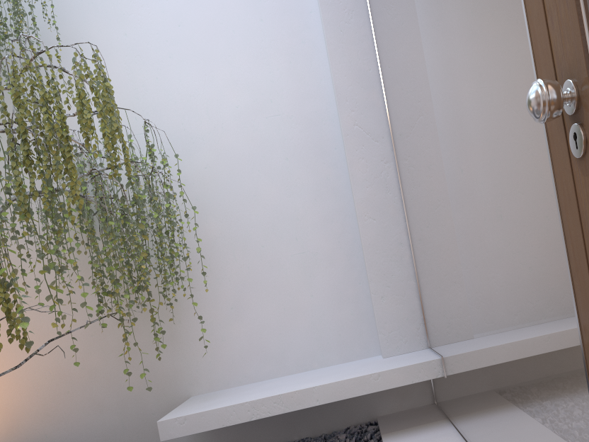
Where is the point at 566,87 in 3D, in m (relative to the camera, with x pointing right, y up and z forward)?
(0.45, 0.23, 0.96)

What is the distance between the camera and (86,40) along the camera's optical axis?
162 inches

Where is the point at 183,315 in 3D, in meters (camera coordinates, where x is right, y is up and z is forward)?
(-0.64, -0.58, 3.91)

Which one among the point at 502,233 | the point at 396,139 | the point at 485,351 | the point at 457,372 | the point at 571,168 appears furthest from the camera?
the point at 396,139

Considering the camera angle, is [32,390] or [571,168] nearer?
[571,168]

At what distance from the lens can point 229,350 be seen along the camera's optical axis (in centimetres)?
386

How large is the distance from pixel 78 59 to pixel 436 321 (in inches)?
105

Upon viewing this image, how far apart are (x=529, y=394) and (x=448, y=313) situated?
1.15 meters

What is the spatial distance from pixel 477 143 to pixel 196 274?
101 inches

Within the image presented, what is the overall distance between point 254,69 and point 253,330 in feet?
5.34

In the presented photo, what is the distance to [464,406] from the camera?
8.59 ft

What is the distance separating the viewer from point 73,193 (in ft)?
9.50

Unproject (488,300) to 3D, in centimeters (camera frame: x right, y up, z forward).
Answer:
(61, -25, 181)

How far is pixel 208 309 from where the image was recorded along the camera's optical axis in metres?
3.90

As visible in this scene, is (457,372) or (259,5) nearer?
(457,372)

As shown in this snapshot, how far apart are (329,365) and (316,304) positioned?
0.39 metres

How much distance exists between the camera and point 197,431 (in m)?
3.15

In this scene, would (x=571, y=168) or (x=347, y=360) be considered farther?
(x=347, y=360)

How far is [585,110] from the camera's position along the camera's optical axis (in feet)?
2.99

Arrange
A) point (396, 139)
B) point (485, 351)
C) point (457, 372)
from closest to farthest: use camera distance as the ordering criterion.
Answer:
point (485, 351)
point (457, 372)
point (396, 139)

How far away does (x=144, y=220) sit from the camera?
12.7 feet

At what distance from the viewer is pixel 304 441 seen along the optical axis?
3716mm

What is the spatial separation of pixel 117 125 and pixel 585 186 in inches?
91.5
